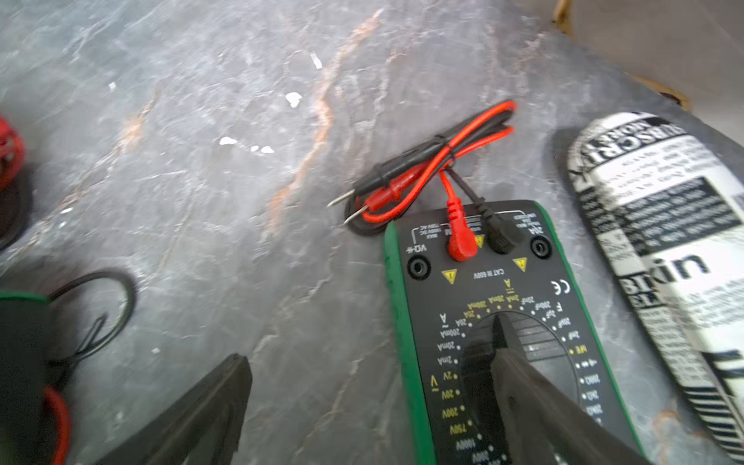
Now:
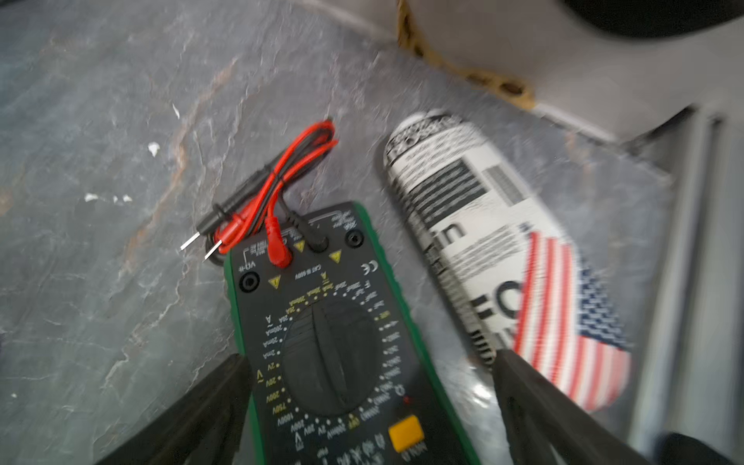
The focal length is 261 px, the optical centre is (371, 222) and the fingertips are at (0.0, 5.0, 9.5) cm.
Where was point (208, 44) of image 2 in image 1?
out of view
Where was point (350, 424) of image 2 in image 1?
out of view
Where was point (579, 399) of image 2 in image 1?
out of view
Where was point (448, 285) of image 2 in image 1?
[658, 324]
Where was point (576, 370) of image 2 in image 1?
out of view
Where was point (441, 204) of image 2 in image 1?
[675, 228]
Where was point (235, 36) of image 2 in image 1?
out of view
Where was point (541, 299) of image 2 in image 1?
out of view
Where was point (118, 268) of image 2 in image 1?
[262, 228]
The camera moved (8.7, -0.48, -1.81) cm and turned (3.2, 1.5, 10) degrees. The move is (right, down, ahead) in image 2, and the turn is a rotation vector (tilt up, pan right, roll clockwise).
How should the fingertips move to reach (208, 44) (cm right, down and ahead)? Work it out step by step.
Same point in image 1: out of view, so can't triangulate
Depth ≈ 21.6 cm
Right of the camera ≈ -13.6 cm
Down from the camera ≈ -13.8 cm
Offset = (right, down, depth) − fingertips = (-13.6, -13.8, 21.6) − (0.0, 5.0, 9.5) = (-13.6, -18.8, 12.1) cm
Between the fingers? no
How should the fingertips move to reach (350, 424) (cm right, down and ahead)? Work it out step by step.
Same point in image 1: out of view, so can't triangulate
Depth ≈ 10.1 cm
Right of the camera ≈ -0.8 cm
Down from the camera ≈ 7.3 cm
Offset = (right, down, depth) − fingertips = (-0.8, 7.3, 10.1) − (0.0, 5.0, 9.5) = (-0.8, 2.3, 0.6) cm
Between the fingers? no
